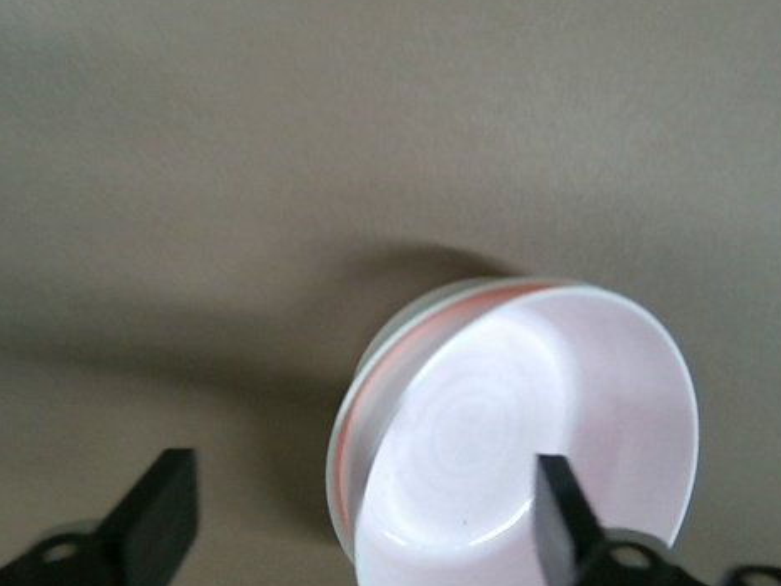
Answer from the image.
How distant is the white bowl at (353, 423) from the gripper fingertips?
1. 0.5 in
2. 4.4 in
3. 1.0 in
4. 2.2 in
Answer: 3
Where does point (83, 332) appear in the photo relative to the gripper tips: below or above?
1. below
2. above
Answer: 2
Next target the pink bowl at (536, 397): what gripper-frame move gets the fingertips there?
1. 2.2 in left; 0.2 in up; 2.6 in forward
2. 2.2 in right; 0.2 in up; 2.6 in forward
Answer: 2
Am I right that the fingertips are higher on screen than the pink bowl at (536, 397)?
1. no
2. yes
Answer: 1
